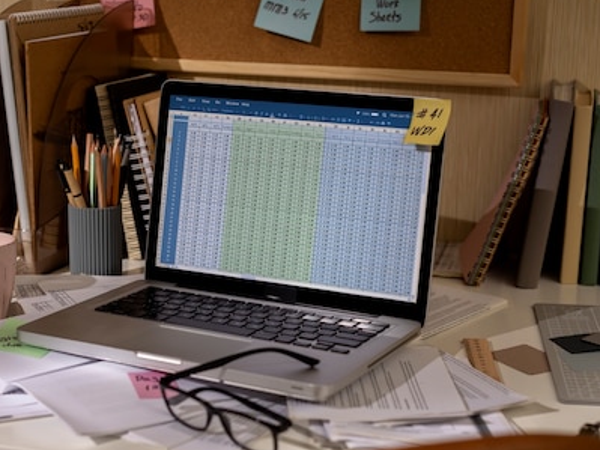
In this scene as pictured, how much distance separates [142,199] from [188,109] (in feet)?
0.74

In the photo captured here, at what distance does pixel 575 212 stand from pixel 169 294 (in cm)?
57

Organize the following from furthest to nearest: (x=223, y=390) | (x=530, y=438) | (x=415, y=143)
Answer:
1. (x=415, y=143)
2. (x=223, y=390)
3. (x=530, y=438)

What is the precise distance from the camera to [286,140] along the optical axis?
53.0 inches

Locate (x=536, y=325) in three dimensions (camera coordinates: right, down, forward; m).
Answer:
(0.29, 0.12, 1.38)

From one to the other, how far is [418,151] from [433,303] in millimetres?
228

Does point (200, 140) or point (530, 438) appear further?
point (200, 140)

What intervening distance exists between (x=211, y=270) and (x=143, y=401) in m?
0.32

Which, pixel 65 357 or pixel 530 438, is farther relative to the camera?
pixel 65 357

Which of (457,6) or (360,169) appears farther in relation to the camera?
(457,6)

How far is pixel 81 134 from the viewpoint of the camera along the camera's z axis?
5.25 feet

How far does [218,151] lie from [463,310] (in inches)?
14.3

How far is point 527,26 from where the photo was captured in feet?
5.27

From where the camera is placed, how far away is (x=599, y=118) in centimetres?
149

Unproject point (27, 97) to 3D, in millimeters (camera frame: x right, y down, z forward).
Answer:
(-364, -171, 1479)

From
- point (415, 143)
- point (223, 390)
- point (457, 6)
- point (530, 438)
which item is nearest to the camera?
point (530, 438)

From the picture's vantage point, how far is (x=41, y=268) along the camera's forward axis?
1.51 metres

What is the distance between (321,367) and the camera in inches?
43.6

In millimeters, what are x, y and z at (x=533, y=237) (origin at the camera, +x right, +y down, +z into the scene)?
(309, 16, 1506)

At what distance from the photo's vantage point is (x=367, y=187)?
131cm

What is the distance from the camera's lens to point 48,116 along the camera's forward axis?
1528 millimetres

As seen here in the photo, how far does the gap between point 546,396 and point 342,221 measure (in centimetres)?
32

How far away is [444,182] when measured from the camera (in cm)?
170
